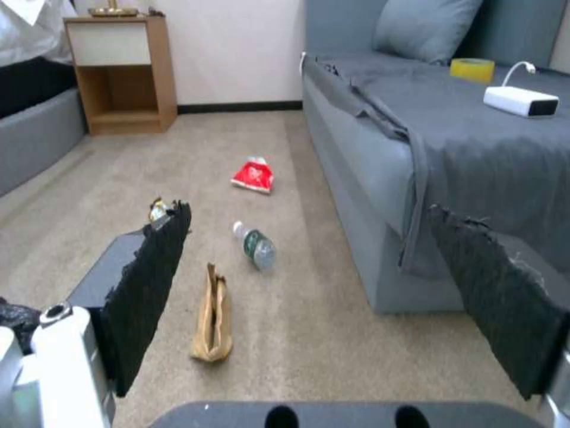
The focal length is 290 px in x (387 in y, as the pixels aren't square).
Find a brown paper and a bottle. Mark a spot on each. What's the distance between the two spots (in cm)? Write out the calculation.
Brown paper: pixel (212, 342), depth ≈ 54.8 cm
Bottle: pixel (258, 247), depth ≈ 71.9 cm
Difference in the image plane ≈ 14.0 cm
Depth difference = 71.9 - 54.8 = 17.1 cm
Total distance = √(difference in the image plane² + depth difference²) = √(14.0² + 17.1²) = 22.1 cm
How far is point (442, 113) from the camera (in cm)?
57.6
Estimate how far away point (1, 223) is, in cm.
90.4
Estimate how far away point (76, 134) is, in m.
1.429
